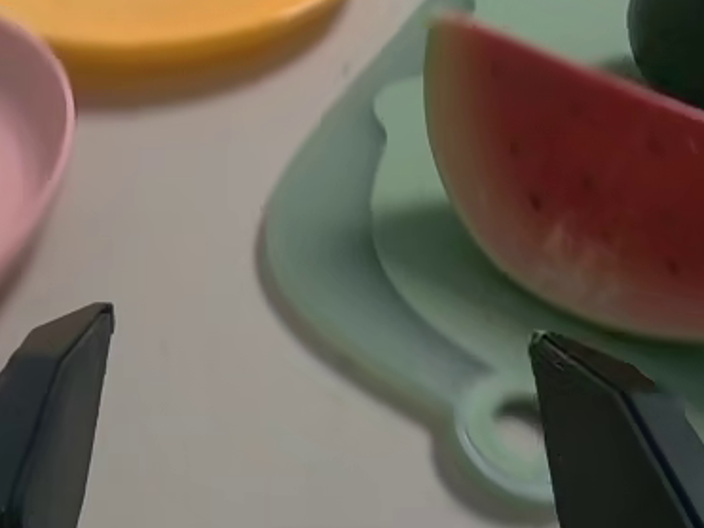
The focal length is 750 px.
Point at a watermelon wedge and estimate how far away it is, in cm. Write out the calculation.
Pixel: (642, 211)
Edges: (589, 317), (673, 102)
Size in pixels = sqrt((673 - 589)^2 + (317 - 102)^2) = 231 px
Real size: about 5.4 cm
Depth = focal length * real size / size in pixels = 750 * 5.4 / 231 = 17.5 cm
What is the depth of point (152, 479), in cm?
17.8
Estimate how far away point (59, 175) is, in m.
0.213
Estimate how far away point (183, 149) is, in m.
0.253
